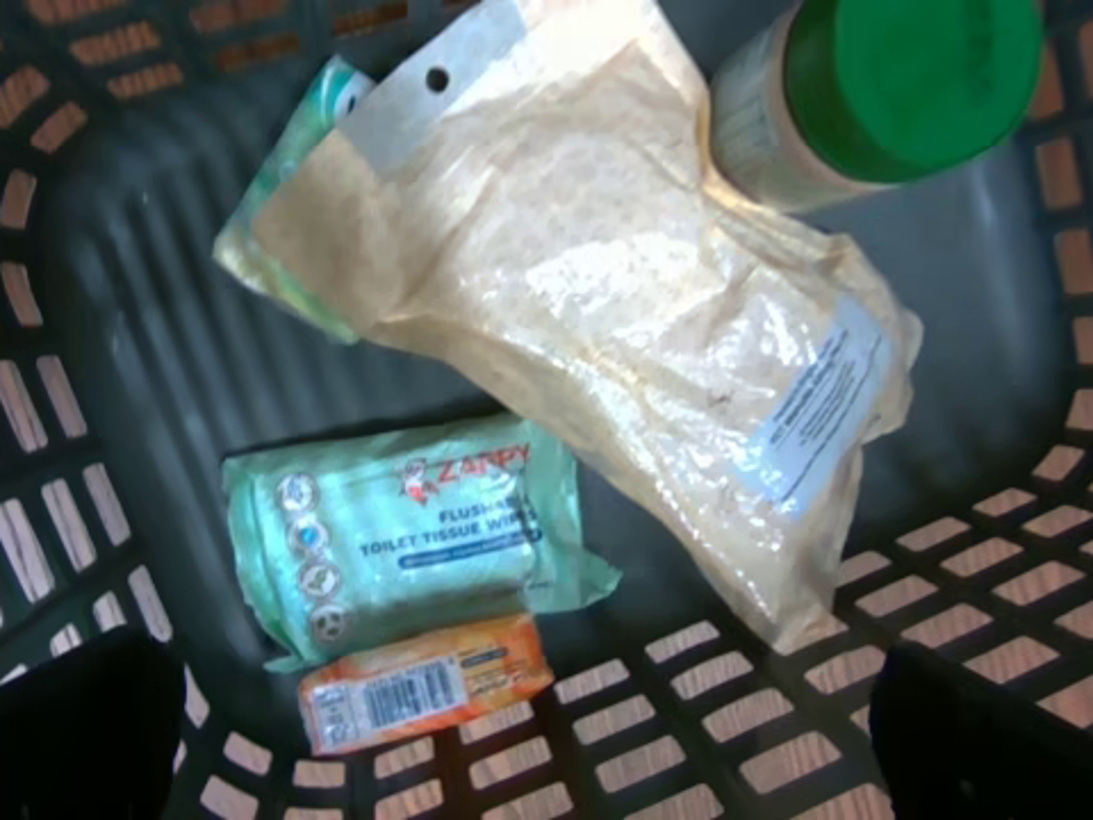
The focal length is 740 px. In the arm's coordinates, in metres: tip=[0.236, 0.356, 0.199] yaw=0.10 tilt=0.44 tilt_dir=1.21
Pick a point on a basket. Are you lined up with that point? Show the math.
Basket: pixel (39, 363)
Where the gripper would land: (421, 482)
Offset right in the image ≈ -0.113 m
Offset up in the image ≈ 0.039 m
Image right, in the arm's axes = (cos(yaw), sin(yaw)) = (cos(0.10), sin(0.10)) = (0.995, 0.100)
Image up, in the arm's axes = (-sin(yaw), cos(yaw)) = (-0.100, 0.995)
Move = offset right * image right + offset up * image up = -0.113 * (0.995, 0.100) + 0.039 * (-0.100, 0.995) = (-0.116, 0.028) m
Goal = tip + move = (0.236, 0.356) + (-0.116, 0.028) = (0.120, 0.384) m
Length of the move = sqrt((-0.116)^2 + 0.028^2) = 0.119 m
Lined up (within 0.02 m)? 0.119 >= 0.02, so no
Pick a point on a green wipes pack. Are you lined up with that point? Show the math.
Green wipes pack: pixel (408, 531)
Where the gripper would land: (421, 482)
Offset right in the image ≈ -0.005 m
Offset up in the image ≈ -0.017 m
Image right, in the arm's axes = (cos(yaw), sin(yaw)) = (cos(0.10), sin(0.10)) = (0.995, 0.100)
Image up, in the arm's axes = (-sin(yaw), cos(yaw)) = (-0.100, 0.995)
Move = offset right * image right + offset up * image up = -0.005 * (0.995, 0.100) + (-0.017) * (-0.100, 0.995) = (-0.003, -0.017) m
Goal = tip + move = (0.236, 0.356) + (-0.003, -0.017) = (0.233, 0.339) m
Length of the move = sqrt((-0.003)^2 + (-0.017)^2) = 0.017 m
Lined up (within 0.02 m)? 0.017 < 0.02, so yes
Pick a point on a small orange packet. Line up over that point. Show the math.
Small orange packet: pixel (422, 684)
Where the gripper would land: (421, 482)
Offset right in the image ≈ -0.002 m
Offset up in the image ≈ -0.057 m
Image right, in the arm's axes = (cos(yaw), sin(yaw)) = (cos(0.10), sin(0.10)) = (0.995, 0.100)
Image up, in the arm's axes = (-sin(yaw), cos(yaw)) = (-0.100, 0.995)
Move = offset right * image right + offset up * image up = -0.002 * (0.995, 0.100) + (-0.057) * (-0.100, 0.995) = (0.004, -0.057) m
Goal = tip + move = (0.236, 0.356) + (0.004, -0.057) = (0.240, 0.299) m
Length of the move = sqrt(0.004^2 + (-0.057)^2) = 0.057 m
Lined up to begin with (within 0.02 m)? 0.057 >= 0.02, so no
